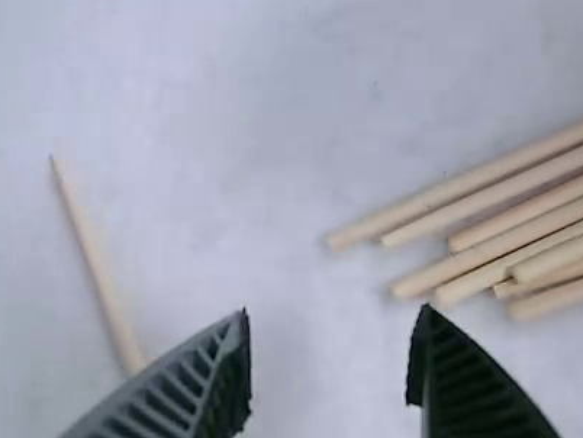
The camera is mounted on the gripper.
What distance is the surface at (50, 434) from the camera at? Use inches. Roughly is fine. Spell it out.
Eight inches

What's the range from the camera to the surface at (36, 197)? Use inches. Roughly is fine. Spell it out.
Nine inches

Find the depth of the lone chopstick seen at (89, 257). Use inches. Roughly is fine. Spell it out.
Eight inches

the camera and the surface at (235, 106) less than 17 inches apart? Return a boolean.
True

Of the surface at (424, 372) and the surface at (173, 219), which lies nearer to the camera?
The surface at (424, 372)

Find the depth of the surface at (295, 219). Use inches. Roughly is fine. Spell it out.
Eight inches

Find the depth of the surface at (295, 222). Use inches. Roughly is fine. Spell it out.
Eight inches

